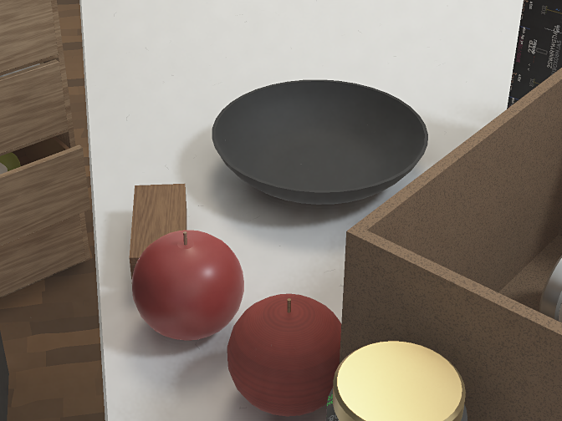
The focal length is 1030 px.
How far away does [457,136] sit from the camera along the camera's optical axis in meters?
0.993

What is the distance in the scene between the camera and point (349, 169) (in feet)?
3.075

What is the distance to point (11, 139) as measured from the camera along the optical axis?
6.226 feet

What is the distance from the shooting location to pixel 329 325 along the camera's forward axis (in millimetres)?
672

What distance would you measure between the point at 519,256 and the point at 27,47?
4.089 feet

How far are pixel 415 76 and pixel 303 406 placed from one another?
0.517m

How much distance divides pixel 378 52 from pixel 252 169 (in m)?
0.280

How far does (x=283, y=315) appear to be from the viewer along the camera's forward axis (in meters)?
0.668

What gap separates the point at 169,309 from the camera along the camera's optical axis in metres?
0.715

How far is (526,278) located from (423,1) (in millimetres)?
527

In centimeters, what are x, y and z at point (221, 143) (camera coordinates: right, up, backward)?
(-5.3, 6.0, -91.9)

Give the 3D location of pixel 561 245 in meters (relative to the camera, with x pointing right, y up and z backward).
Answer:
(0.229, -0.028, -0.850)

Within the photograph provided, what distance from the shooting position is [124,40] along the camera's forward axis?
115.7 cm

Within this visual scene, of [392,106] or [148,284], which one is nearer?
[148,284]

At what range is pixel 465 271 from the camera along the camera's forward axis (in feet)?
2.394

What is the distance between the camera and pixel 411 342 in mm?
592

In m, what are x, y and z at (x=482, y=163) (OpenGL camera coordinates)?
(0.132, 0.031, -0.680)

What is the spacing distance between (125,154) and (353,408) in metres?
0.506

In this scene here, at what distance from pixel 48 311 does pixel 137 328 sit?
1.324 m
